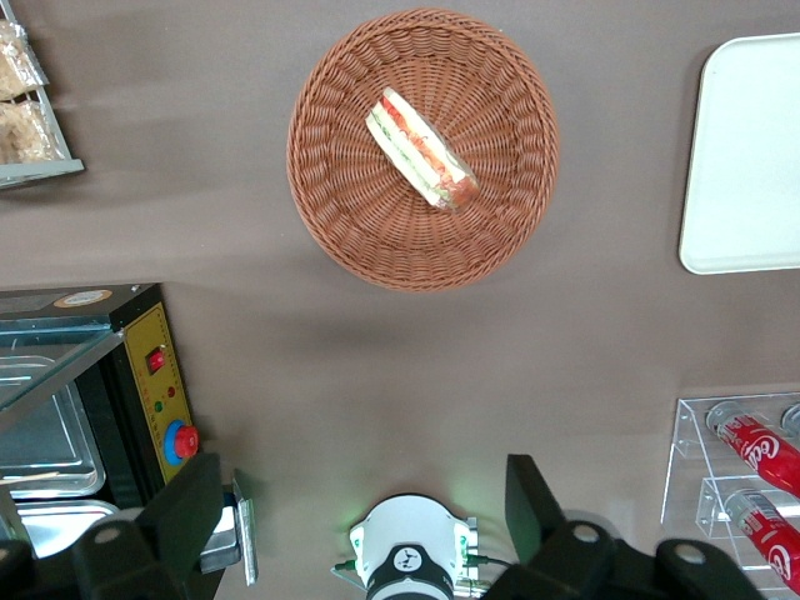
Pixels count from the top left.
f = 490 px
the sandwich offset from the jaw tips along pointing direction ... 34 cm
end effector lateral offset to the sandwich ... right 3 cm
